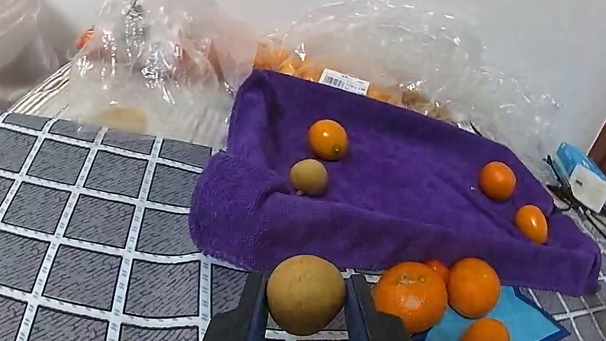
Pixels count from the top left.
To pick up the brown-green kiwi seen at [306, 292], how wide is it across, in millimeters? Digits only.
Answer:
26
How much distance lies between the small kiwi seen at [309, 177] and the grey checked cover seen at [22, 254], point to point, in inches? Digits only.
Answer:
7.2
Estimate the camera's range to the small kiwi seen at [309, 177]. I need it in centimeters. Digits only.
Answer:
23.6
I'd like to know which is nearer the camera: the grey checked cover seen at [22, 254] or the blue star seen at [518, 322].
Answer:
grey checked cover
